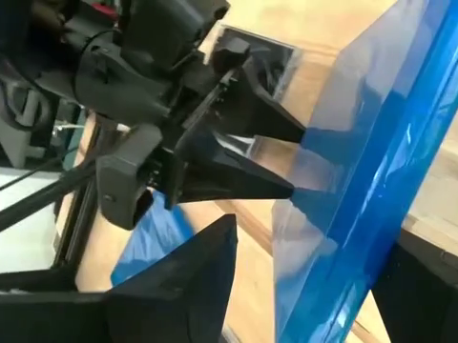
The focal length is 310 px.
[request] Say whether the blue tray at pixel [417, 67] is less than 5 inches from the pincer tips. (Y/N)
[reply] Y
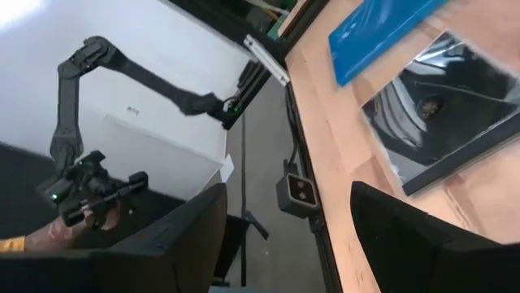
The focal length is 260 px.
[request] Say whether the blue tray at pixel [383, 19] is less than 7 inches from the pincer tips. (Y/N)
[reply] N
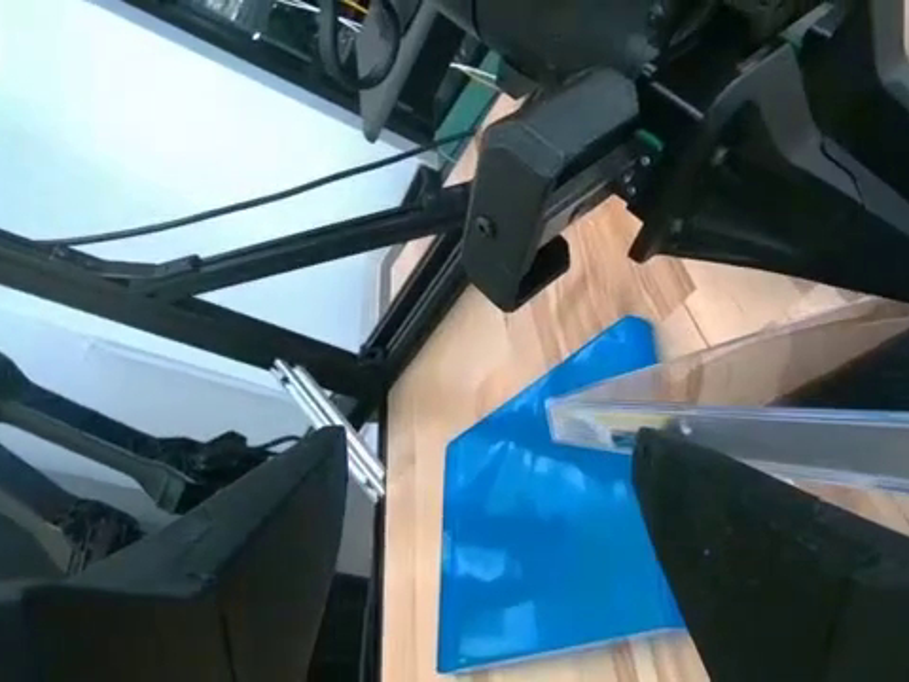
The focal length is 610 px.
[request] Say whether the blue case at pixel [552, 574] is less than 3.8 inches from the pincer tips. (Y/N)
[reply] N
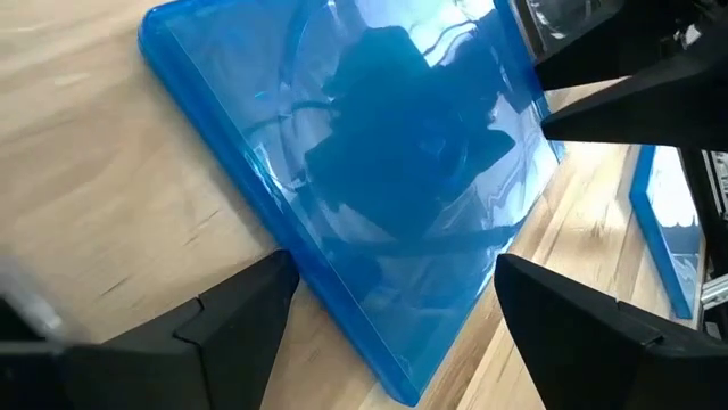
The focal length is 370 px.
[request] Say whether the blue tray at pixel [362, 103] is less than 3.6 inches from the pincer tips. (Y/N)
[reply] Y
